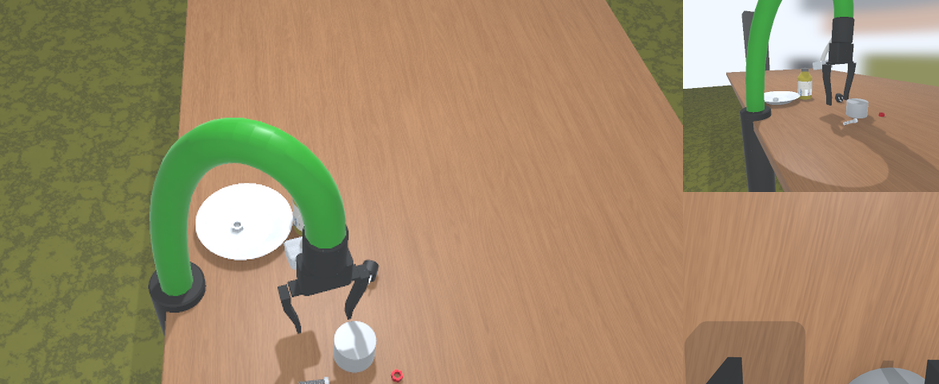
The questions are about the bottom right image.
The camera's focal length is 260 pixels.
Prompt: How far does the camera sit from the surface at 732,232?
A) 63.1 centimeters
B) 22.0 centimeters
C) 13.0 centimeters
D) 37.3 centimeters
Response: C) 13.0 centimeters

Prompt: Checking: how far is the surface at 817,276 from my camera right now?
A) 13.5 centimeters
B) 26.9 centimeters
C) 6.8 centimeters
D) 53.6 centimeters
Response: A) 13.5 centimeters

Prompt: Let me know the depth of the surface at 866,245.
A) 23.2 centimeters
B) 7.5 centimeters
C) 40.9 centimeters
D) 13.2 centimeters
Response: D) 13.2 centimeters

